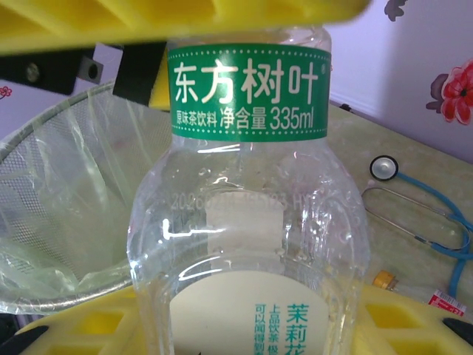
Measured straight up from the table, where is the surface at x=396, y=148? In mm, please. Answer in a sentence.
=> It's 0 mm up.
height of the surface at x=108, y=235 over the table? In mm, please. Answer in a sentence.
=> Its height is 127 mm.
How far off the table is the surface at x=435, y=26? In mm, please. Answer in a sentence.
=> Its height is 199 mm.
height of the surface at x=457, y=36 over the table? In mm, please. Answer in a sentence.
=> It's 192 mm up.
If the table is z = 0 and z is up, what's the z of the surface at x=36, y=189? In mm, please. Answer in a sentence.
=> It's 242 mm up.
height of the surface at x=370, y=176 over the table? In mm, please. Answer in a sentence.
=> It's 0 mm up.
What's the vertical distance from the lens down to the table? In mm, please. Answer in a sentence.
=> It's 444 mm up.
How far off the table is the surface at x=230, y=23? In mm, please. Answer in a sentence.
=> It's 428 mm up.
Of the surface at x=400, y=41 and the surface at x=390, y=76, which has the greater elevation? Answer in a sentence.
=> The surface at x=400, y=41 is higher.
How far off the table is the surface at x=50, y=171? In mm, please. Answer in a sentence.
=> Its height is 242 mm.
